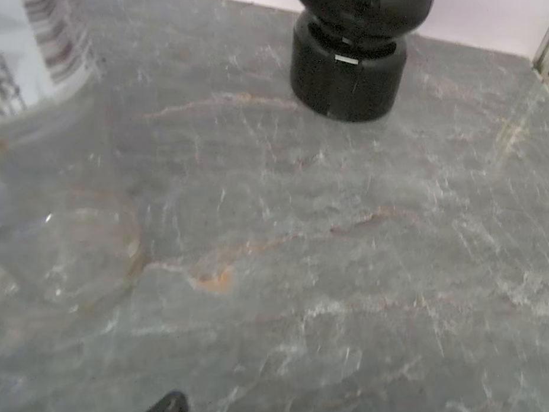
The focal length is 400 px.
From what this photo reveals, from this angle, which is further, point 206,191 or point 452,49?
point 452,49

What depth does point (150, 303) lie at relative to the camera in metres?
0.210

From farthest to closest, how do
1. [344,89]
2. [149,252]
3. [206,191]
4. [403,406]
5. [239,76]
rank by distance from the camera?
[239,76]
[344,89]
[206,191]
[149,252]
[403,406]

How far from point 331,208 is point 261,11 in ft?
0.809

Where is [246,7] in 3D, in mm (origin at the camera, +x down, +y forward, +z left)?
(-184, 411, 23)

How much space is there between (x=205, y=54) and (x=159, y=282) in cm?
20.0

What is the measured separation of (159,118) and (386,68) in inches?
6.31

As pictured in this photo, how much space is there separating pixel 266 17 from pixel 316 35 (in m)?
0.135

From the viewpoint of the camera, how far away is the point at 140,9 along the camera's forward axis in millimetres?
387

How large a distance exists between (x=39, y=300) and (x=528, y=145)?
34.6 centimetres

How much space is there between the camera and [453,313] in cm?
20.6

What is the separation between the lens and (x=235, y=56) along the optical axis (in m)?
0.352

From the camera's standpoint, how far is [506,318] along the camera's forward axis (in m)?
0.204

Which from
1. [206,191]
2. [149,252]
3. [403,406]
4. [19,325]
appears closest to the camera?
[403,406]

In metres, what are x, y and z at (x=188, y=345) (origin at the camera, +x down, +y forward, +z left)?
(0.058, 0.197, 0.035)

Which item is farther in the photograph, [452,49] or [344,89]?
[452,49]

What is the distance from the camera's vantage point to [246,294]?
0.213 m

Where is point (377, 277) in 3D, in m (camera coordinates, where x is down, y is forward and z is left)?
(0.038, 0.219, -0.059)

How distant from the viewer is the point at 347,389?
18.3 centimetres

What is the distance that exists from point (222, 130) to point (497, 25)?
13.99 inches

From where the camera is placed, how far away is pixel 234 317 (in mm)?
205

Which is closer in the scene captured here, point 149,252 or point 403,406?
point 403,406

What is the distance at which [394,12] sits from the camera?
0.244 metres
